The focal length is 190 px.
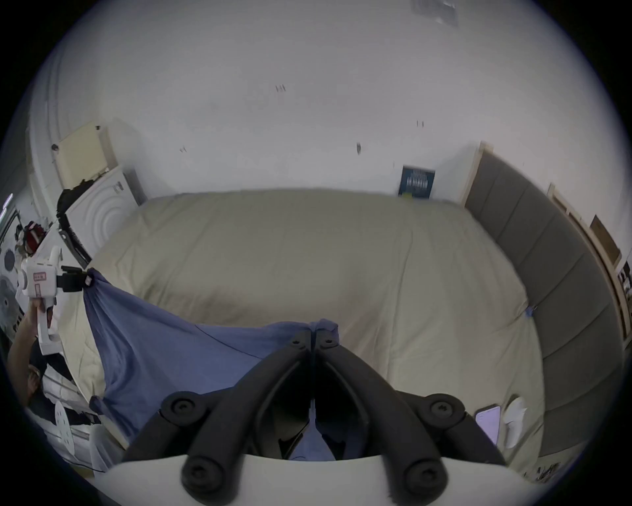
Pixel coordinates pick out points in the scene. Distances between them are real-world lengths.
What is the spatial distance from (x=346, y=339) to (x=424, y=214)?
23.30 inches

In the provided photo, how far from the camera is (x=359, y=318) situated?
15.23 inches

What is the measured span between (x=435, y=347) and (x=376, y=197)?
0.633 metres

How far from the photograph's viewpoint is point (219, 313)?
15.70 inches

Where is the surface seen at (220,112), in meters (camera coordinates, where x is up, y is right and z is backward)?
(0.687, -0.469, -0.661)

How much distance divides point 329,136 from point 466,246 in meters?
0.716

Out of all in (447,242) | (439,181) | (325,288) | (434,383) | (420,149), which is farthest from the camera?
(439,181)

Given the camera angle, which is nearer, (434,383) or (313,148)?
(434,383)

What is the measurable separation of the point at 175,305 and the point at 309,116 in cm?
86.2

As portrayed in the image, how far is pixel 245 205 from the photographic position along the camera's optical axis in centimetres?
74.6

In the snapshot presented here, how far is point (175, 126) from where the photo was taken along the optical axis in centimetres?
69.2

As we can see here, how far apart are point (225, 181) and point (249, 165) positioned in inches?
7.19

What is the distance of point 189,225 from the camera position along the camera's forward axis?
2.189ft

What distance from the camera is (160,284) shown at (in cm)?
44.9

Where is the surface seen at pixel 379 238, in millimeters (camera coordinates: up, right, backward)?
(46, 199, -567)

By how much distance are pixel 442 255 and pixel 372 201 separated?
1.208ft

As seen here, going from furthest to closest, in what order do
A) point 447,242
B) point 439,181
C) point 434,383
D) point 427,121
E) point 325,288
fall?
point 439,181 > point 427,121 > point 447,242 > point 325,288 > point 434,383

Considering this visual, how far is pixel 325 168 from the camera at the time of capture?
2.756ft

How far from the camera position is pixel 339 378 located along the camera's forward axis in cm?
6.6

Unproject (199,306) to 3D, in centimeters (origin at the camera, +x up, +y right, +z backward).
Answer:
(-13.6, -30.0, -40.8)

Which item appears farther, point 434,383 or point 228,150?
point 228,150

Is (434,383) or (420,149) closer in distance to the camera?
(434,383)

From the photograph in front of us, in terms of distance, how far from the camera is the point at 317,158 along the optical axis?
0.809 metres
